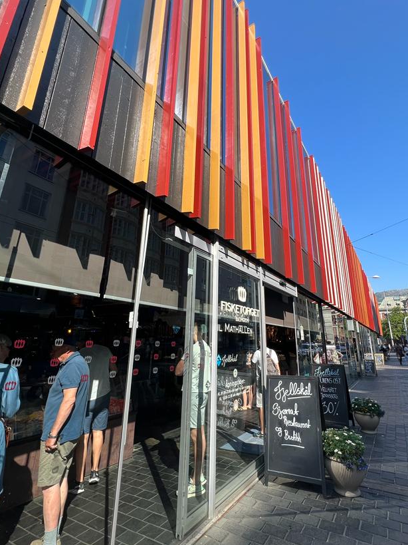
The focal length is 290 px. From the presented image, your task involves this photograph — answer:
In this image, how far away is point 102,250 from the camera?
4109mm

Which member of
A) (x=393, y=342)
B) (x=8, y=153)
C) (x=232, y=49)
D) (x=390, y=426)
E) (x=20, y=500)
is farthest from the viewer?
(x=393, y=342)

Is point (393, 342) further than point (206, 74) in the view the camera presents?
Yes

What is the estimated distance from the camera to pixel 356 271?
19406 millimetres

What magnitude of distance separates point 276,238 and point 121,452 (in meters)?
5.74

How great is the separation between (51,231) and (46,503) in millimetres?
2763

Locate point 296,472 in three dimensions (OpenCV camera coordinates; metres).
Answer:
(1.39, 2.93, 4.37)

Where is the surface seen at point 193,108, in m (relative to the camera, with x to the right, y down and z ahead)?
(-0.15, -2.45, 4.14)

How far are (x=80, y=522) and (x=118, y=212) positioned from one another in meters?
3.82

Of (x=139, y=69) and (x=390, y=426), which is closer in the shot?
(x=139, y=69)

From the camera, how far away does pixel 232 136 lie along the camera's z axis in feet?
17.4

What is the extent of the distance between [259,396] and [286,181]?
18.8 ft

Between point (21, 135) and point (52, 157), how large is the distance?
41 cm

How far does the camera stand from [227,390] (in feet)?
15.4

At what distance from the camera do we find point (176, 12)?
3954 mm

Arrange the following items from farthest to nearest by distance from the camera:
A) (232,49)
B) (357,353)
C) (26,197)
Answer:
(357,353)
(232,49)
(26,197)

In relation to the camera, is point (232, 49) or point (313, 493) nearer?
point (313, 493)

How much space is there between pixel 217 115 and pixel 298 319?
6132mm

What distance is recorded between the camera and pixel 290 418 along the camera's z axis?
4578 mm

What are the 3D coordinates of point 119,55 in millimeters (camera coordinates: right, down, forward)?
(-955, -2488, 3181)

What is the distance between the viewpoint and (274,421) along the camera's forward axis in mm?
4730

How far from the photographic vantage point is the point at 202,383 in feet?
13.4

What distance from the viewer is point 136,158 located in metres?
3.17
